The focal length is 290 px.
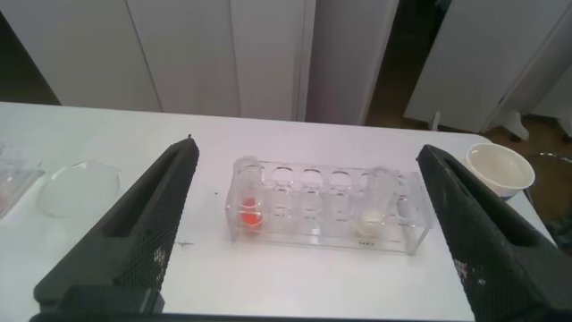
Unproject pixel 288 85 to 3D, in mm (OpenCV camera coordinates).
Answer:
(16, -278, 1026)

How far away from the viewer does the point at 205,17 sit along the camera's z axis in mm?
1092

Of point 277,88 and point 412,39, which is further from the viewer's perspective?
point 412,39

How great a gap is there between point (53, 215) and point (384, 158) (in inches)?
19.46

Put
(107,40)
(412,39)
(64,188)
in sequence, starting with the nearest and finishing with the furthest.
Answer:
(64,188) → (107,40) → (412,39)

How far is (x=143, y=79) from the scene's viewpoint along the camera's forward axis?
52.32 inches

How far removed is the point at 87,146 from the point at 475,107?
1617mm

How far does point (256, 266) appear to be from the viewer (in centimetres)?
35.2

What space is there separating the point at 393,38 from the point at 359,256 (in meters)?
2.361

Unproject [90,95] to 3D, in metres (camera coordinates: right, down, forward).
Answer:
(-0.869, -0.311, 1.296)

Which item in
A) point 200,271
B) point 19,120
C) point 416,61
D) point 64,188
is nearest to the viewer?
point 200,271

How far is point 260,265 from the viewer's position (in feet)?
1.159

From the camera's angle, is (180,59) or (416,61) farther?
(416,61)

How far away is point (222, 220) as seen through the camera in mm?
393

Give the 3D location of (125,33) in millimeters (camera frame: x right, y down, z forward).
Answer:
(-647, -535, 1177)

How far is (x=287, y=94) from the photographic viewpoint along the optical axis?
105.6 cm

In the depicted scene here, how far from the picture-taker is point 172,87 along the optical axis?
1.357 m

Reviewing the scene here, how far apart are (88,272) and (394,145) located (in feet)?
1.633

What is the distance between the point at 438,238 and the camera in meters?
0.384

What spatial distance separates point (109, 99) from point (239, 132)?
3.730 feet

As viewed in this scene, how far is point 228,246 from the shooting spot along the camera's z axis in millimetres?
368

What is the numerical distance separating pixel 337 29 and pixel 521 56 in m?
0.844

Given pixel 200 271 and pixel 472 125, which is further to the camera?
pixel 472 125
